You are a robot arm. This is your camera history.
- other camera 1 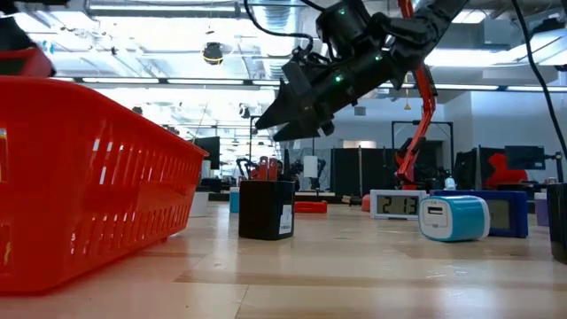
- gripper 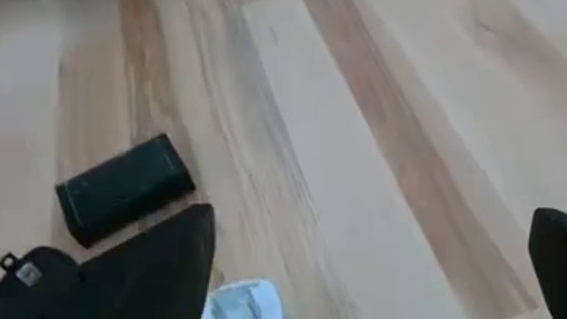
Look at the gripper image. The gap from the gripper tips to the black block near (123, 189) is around nineteen centimetres.
